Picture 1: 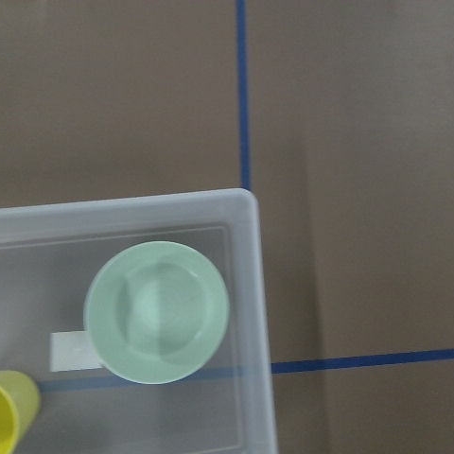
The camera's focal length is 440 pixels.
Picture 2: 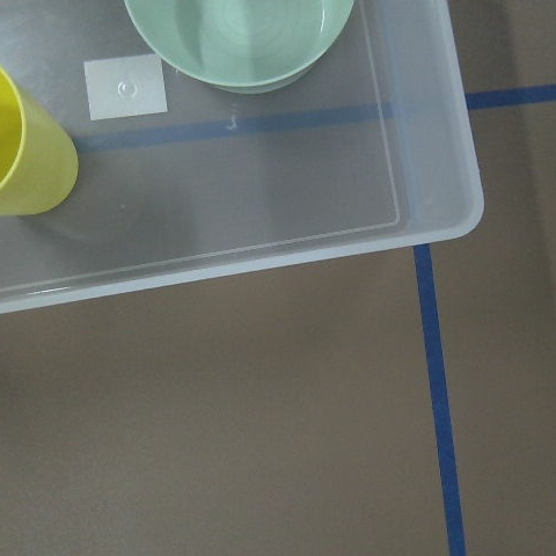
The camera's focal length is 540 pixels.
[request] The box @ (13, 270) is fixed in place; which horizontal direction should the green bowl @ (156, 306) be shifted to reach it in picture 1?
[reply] left
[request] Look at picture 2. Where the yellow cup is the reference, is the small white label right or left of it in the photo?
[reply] right
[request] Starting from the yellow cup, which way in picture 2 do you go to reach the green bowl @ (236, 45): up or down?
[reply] up
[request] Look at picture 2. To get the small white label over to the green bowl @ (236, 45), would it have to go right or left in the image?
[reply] right
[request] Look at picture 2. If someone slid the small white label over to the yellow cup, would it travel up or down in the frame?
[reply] down
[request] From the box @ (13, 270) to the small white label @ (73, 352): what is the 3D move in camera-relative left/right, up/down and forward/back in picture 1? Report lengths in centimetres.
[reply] 5.7 centimetres right, 7.5 centimetres down, 0.4 centimetres back
